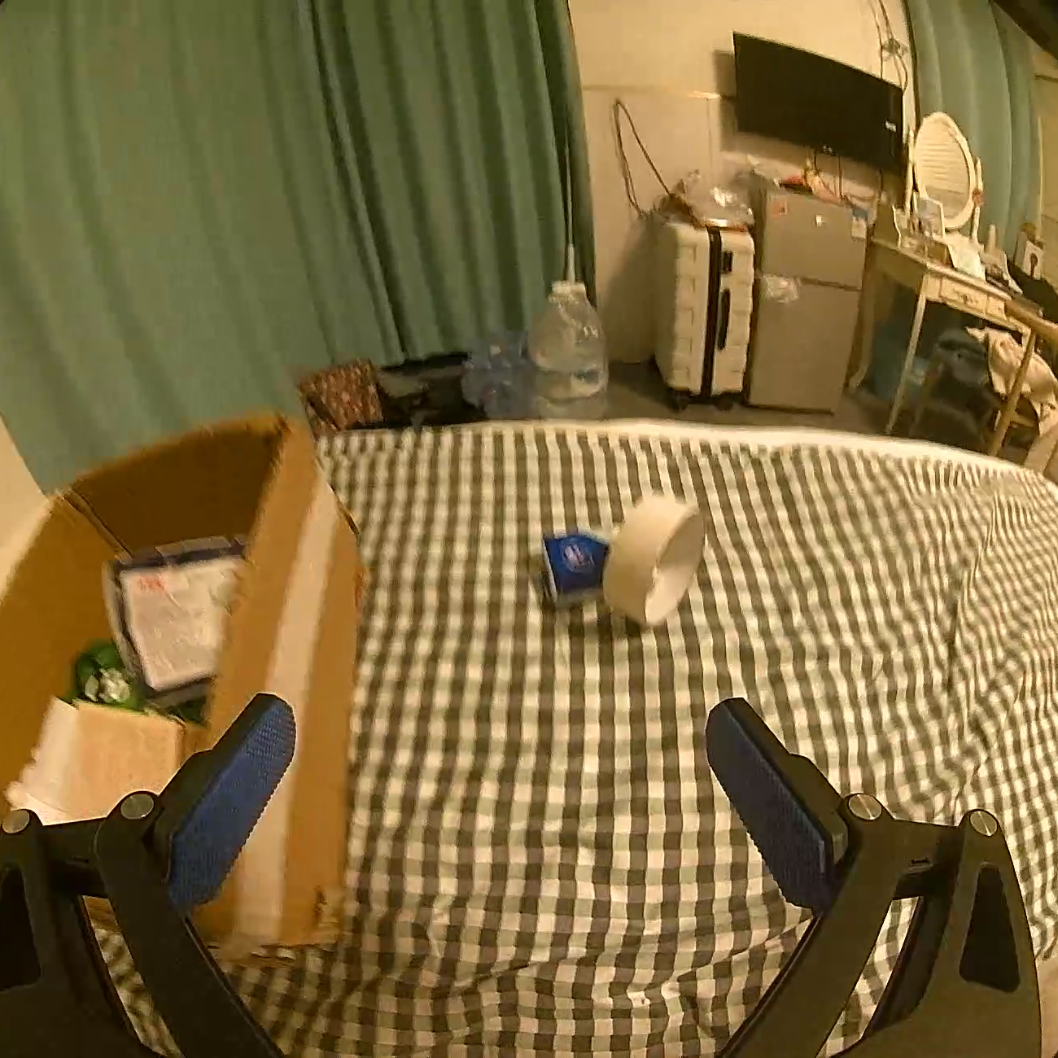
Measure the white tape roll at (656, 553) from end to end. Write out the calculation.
Actual span ≈ 7.5 cm
Edge pixels: (629, 617), (676, 499)
Span in the image = √((676 − 629)² + (617 − 499)²) = 127 px
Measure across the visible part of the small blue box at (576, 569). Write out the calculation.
Actual span ≈ 4.4 cm
Edge pixels: (574, 534), (579, 601)
Span in the image = √((579 − 574)² + (601 − 534)²) = 67 px
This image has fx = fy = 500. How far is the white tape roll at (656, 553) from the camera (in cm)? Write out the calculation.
Distance from the camera = focal length × actual span ÷ span in the image = 500 × 7.5 ÷ 127 = 29.5 cm
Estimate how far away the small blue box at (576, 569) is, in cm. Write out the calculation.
Distance from the camera = focal length × actual span ÷ span in the image = 500 × 4.4 ÷ 67 = 32.8 cm
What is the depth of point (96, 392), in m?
0.64
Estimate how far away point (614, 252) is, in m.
1.56
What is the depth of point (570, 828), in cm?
22.5
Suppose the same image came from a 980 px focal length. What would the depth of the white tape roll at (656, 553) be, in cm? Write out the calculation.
Distance from the camera = focal length × actual span ÷ span in the image = 980 × 7.5 ÷ 127 = 57.9 cm
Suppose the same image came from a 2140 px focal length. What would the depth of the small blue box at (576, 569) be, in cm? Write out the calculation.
Distance from the camera = focal length × actual span ÷ span in the image = 2140 × 4.4 ÷ 67 = 140.5 cm
